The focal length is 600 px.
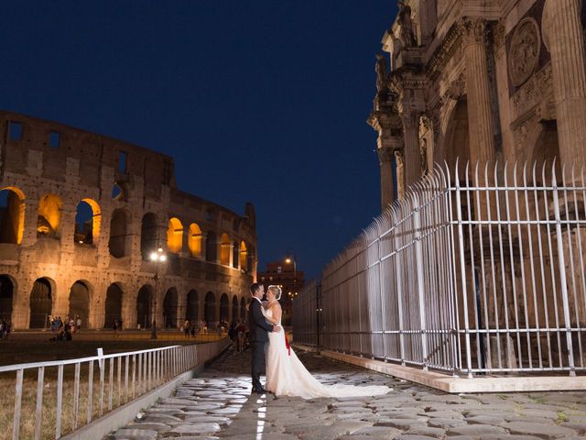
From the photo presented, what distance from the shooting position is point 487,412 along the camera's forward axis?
580 centimetres

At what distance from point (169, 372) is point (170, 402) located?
227 centimetres

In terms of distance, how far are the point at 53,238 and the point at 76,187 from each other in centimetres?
389

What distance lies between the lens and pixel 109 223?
145 ft

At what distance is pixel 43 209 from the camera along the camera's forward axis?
44781 mm

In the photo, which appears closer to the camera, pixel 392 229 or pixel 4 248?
pixel 392 229

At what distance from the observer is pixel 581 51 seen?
471 inches

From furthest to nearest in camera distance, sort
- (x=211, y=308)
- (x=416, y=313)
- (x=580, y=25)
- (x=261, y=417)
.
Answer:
(x=211, y=308)
(x=580, y=25)
(x=416, y=313)
(x=261, y=417)

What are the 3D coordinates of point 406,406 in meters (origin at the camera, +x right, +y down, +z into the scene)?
(1.22, 1.99, 6.44)

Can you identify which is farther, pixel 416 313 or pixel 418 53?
pixel 418 53

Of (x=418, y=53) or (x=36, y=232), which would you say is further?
(x=36, y=232)

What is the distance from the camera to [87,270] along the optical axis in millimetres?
42125

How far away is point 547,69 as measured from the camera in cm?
1395

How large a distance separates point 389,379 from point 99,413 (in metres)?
5.38

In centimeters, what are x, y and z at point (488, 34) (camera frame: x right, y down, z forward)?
(536, -508, 1655)

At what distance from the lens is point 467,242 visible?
633 inches

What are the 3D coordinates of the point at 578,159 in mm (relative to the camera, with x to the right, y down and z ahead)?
(5346, -1124, 11320)

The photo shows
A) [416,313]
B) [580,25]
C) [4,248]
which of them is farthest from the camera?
[4,248]

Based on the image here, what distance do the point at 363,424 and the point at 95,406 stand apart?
2661mm

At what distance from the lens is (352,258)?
44.3ft

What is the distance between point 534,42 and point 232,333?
15.5 meters

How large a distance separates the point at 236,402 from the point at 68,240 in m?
37.1

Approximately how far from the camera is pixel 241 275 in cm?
6175
